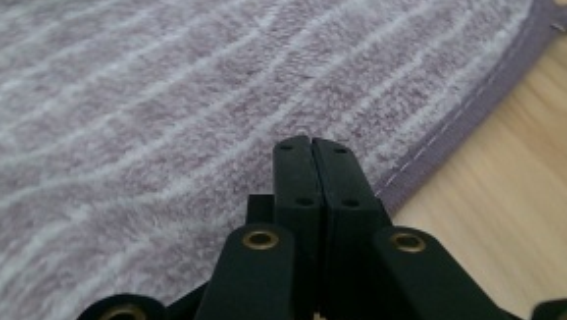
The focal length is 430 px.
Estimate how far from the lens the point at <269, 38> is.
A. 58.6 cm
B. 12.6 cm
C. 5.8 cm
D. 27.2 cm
B
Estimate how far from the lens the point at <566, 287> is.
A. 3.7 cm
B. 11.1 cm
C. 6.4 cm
B
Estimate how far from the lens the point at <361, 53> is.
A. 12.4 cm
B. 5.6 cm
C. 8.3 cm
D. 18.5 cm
A
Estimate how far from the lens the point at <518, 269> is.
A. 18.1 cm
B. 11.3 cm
B
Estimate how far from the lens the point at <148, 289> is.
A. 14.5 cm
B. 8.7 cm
B
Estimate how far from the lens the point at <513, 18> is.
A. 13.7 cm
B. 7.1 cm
A
